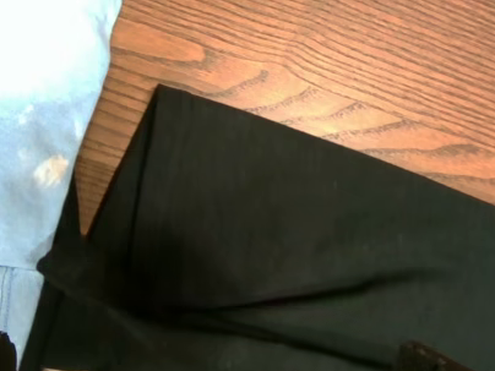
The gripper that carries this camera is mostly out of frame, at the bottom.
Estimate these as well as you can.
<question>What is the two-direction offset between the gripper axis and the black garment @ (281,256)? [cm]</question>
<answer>right by 4.7 cm / down by 6.4 cm</answer>
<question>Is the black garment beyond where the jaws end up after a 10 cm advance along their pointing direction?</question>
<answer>yes</answer>
